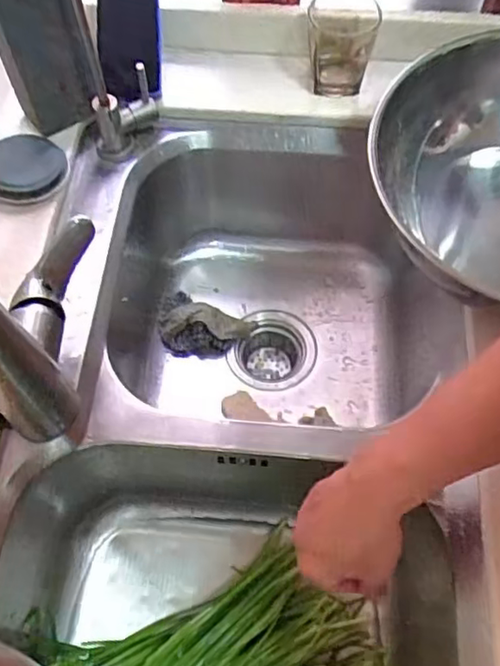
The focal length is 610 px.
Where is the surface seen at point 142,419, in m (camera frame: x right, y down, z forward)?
(-0.096, 0.077, 0.537)

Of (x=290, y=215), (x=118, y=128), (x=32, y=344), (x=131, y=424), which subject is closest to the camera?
(x=32, y=344)

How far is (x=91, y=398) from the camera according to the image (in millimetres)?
552

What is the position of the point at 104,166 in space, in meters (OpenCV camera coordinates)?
(-0.158, -0.180, 0.674)

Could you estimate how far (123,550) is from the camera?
64.4 centimetres

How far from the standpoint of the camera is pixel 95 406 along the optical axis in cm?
54.9

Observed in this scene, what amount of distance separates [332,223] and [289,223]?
0.177ft

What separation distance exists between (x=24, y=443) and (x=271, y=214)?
43.2 cm

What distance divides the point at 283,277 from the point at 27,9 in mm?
416

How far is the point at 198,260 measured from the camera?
81.6 centimetres

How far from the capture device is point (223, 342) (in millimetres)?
760

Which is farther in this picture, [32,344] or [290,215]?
[290,215]

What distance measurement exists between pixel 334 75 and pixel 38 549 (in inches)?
23.29

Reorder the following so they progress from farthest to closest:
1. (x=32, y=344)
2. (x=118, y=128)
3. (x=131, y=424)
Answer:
(x=118, y=128) > (x=131, y=424) > (x=32, y=344)

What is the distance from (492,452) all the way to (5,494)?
37.6cm

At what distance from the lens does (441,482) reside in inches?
16.30

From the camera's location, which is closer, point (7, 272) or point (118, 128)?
point (7, 272)

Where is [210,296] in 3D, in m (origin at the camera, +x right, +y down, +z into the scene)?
(-0.052, -0.048, 0.807)

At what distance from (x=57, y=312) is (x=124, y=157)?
25.9 cm

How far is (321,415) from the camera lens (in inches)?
28.24

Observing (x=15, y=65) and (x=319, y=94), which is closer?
(x=15, y=65)

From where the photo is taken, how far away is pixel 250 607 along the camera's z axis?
60.6 centimetres

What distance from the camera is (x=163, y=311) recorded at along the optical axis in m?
0.767
